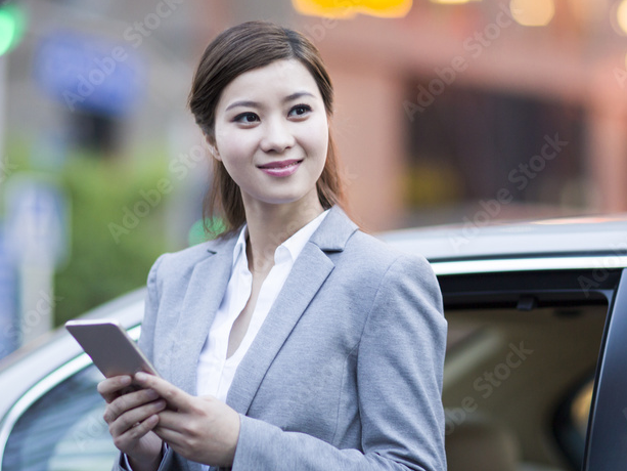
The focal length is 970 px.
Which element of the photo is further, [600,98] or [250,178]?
[600,98]

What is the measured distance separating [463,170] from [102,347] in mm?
22012

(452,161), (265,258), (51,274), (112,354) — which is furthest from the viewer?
(452,161)

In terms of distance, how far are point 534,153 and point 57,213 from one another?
17.8 m

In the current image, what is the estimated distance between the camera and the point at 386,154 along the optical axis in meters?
20.9

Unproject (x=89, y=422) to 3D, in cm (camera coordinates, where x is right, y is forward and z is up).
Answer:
(-49, 217, -41)

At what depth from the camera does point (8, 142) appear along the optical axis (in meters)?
14.1

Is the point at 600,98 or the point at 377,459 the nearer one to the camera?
the point at 377,459

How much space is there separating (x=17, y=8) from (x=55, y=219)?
5.76ft

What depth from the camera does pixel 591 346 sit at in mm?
3100

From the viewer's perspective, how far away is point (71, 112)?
65.4ft

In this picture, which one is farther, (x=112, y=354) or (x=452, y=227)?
(x=452, y=227)

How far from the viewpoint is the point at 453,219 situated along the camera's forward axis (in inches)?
862

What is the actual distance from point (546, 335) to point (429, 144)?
19556mm

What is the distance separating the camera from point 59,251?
12143 millimetres

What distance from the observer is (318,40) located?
63.1ft

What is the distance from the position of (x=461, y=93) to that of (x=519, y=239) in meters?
21.4

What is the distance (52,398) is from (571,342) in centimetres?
167

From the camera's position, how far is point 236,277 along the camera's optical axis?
1782 millimetres

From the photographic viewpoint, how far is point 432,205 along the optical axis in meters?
22.0

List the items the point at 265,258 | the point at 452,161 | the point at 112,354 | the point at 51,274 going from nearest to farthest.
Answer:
the point at 112,354
the point at 265,258
the point at 51,274
the point at 452,161

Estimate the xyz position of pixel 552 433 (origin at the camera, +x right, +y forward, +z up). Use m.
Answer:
(0.89, 3.56, -0.74)

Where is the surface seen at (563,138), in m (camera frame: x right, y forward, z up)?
(6.61, 25.25, 2.56)
